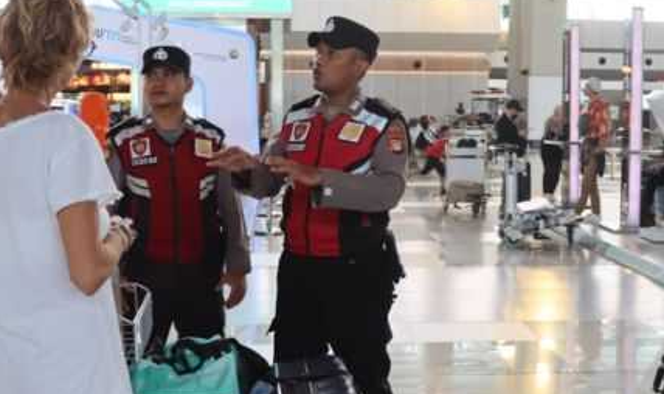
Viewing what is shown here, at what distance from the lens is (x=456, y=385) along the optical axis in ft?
15.0

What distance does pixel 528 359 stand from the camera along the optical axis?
5.01m

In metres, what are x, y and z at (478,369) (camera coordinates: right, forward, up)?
(0.76, 4.83, -0.89)

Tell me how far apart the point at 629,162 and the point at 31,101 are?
28.3 ft

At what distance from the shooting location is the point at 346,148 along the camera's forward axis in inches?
112

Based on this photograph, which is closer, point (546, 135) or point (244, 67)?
point (244, 67)

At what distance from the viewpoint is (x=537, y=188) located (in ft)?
46.9

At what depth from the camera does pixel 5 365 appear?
174cm

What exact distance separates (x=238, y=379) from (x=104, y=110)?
518cm

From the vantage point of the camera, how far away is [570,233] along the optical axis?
9.37 m

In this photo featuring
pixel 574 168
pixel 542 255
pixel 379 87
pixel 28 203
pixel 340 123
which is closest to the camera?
pixel 28 203

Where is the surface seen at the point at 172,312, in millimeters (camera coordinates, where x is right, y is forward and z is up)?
(-530, 3243, -387)

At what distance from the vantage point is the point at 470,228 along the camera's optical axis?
35.4 feet

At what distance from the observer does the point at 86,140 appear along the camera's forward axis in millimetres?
1686

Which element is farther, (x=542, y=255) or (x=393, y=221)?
(x=393, y=221)

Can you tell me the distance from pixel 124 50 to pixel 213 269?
333cm

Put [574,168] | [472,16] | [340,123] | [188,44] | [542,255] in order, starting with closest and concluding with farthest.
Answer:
[340,123]
[188,44]
[542,255]
[574,168]
[472,16]

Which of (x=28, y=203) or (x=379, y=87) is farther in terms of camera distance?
(x=379, y=87)

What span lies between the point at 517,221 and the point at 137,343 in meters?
7.22

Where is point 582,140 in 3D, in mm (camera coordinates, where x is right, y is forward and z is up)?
(2946, 10846, 664)

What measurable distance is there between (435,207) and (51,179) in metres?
11.6

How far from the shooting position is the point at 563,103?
36.3 feet

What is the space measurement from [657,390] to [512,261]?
426 centimetres
